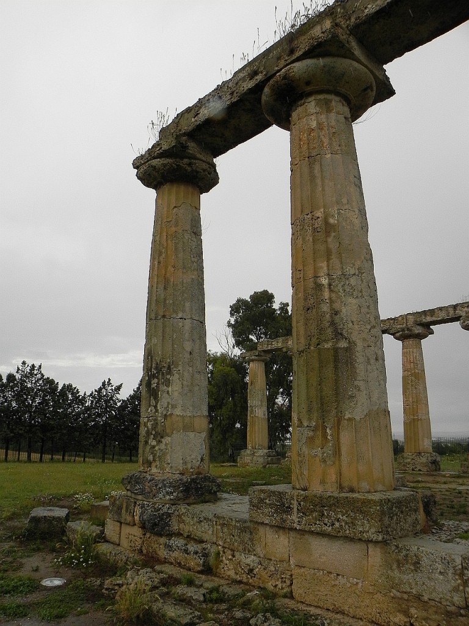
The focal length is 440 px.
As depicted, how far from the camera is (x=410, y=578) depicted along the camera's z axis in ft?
12.2

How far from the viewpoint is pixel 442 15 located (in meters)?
5.22

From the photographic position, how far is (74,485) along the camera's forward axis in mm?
14953

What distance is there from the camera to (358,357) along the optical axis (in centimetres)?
467

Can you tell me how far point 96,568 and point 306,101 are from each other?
700 centimetres

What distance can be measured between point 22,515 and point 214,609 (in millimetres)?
6900

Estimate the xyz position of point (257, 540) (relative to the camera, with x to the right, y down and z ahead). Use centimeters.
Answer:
(26, 254, 494)

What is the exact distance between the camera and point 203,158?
25.6 feet

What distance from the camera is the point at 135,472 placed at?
6.94 meters

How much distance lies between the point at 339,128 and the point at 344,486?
13.8 feet

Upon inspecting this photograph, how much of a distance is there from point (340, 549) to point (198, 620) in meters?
1.52

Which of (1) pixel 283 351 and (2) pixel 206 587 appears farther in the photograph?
(1) pixel 283 351

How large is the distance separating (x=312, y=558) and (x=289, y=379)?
36652 millimetres

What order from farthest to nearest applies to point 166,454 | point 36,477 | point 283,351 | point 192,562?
1. point 283,351
2. point 36,477
3. point 166,454
4. point 192,562

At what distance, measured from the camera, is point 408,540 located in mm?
3951

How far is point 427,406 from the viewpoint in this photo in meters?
20.9

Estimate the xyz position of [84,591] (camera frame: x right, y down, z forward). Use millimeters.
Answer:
(-1825, 3385, 5363)

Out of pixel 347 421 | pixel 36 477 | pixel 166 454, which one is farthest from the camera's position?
pixel 36 477

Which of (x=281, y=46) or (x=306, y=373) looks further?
(x=281, y=46)

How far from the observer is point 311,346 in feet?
16.0

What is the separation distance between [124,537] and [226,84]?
7.12m

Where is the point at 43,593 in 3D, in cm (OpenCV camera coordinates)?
(-231, 338, 532)

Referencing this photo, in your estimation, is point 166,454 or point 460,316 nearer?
point 166,454
